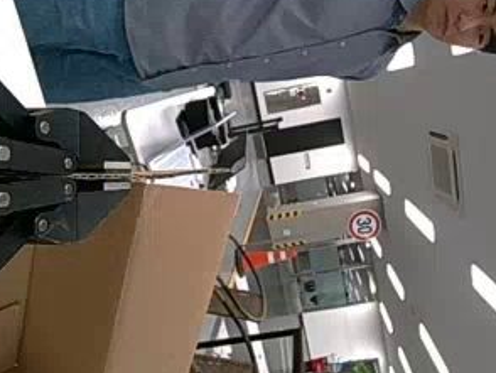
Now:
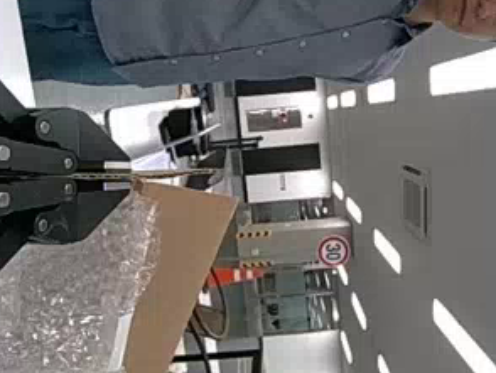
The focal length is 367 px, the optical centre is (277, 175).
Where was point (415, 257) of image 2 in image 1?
[449, 224]
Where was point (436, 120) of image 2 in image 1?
[460, 81]
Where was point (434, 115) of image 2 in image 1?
[457, 76]
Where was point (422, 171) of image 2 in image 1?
[448, 134]
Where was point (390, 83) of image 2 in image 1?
[408, 51]
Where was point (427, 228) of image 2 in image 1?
[459, 194]
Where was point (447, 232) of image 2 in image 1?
[481, 195]
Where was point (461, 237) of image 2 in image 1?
[495, 199]
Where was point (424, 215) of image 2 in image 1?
[455, 180]
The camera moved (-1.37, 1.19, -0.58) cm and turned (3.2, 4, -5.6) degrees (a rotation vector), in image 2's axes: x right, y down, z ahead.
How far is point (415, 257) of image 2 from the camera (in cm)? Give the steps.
Same point in image 1: (449, 224)
Lens distortion: small
Corrected for the turn = (449, 224) rotated by (-3.2, -4, 5.6) degrees = (414, 258)
Shift in x = 414 - 415 = -1 px, too small to triangulate
Depth by eye ≈ 433.2 cm
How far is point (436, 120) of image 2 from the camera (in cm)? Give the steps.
Same point in image 1: (460, 81)
Lens distortion: small
Corrected for the turn = (460, 81) rotated by (-3.2, -4, 5.6) degrees = (434, 121)
Shift in x = 434 - 436 = -2 px, too small to triangulate
Depth by eye ≈ 354.0 cm
